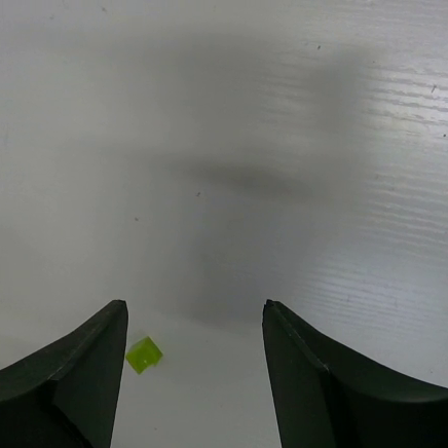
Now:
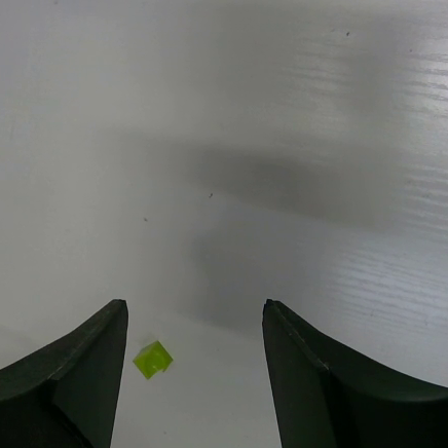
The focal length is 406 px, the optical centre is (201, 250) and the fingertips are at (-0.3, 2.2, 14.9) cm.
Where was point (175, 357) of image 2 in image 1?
[164, 352]
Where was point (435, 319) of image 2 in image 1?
[404, 301]
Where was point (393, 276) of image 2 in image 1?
[365, 264]
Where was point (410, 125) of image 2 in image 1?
[375, 127]
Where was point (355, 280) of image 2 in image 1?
[331, 269]
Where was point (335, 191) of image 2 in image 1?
[311, 189]
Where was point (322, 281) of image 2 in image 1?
[302, 271]
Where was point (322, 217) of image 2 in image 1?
[301, 214]
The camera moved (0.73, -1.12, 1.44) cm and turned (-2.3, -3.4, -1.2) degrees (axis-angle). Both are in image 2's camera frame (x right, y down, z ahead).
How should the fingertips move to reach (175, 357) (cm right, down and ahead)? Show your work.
In image 1: (164, 352)
Lens distortion: small
With the camera's turn undone = (164, 352) rotated by (2.3, 3.4, 1.2) degrees = (186, 334)
Shift in y = 334 − 357 = -23 px
Pixels from centre = 334 − 250 = 84 px
Depth = (focal length × move down − pixels from centre × move ahead) / shift = (406 × (-1.12) − 84 × 1.44) / (-23) = (-454.72 − 120.96) / (-23) = -575.68 / (-23) = 25.0 cm
Right of the camera = (x − centre x) × depth / focal length = (175 − 201) × 25.0 / 406 = -1.6 cm
Down from the camera = (y − centre y) × depth / focal length = (357 − 250) × 25.0 / 406 = 6.6 cm
From the fingertips = (right, down, depth) − fingertips = (-1.6, 6.6, 25.0) − (-0.3, 2.2, 14.9) = (-1.3, 4.4, 10.1) cm
Would the fingertips close on that exact spot? no
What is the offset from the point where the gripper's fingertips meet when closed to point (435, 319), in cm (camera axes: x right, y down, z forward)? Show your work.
In image 1: (404, 301)
Lens distortion: small
With the camera's turn undone = (404, 301) rotated by (2.3, 3.4, 1.2) degrees = (433, 290)
Shift in y = 290 − 319 = -29 px
Pixels from centre = 290 − 250 = 40 px
Depth = (focal length × move down − pixels from centre × move ahead) / shift = (406 × (-1.12) − 40 × 1.44) / (-29) = (-454.72 − 57.6) / (-29) = -512.32 / (-29) = 17.7 cm
Right of the camera = (x − centre x) × depth / focal length = (435 − 201) × 17.7 / 406 = 10.2 cm
Down from the camera = (y − centre y) × depth / focal length = (319 − 250) × 17.7 / 406 = 3.0 cm
From the fingertips = (right, down, depth) − fingertips = (10.2, 3.0, 17.7) − (-0.3, 2.2, 14.9) = (10.5, 0.8, 2.8) cm
Would the fingertips close on that exact spot? no
